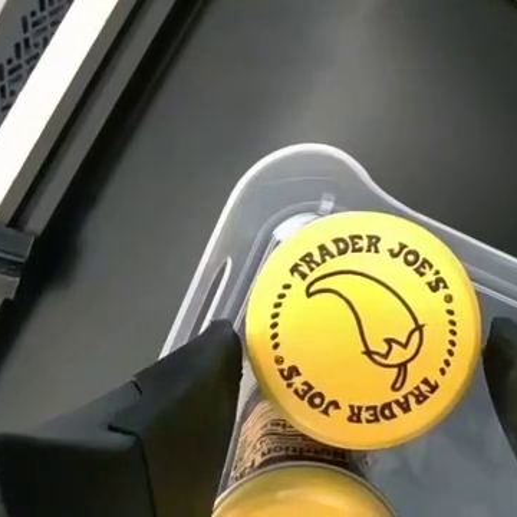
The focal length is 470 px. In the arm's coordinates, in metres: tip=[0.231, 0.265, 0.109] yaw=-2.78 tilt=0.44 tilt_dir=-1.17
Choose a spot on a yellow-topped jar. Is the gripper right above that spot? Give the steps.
Yellow-topped jar: at (361, 349)
Spot straight below the gripper: (362, 343)
Gap right in the picture ≈ -0.001 m
Gap up in the picture ≈ 0.000 m
Picture right, in the arm's axes = (cos(yaw), sin(yaw)) = (cos(-2.78), sin(-2.78)) = (-0.935, -0.354)
Picture up, in the arm's axes = (-sin(yaw), cos(yaw)) = (0.354, -0.935)
Move = gap right × picture right + gap up × picture up = -0.001 × (-0.935, -0.354) + 0.000 × (0.354, -0.935) = (0.001, 0.000) m
Goal = tip + move = (0.231, 0.265) + (0.001, 0.000) = (0.232, 0.265) m
Distance to move = √(0.001² + 0.000²) = 0.001 m
Lined up (within 0.02 m)? 0.001 < 0.02, so yes
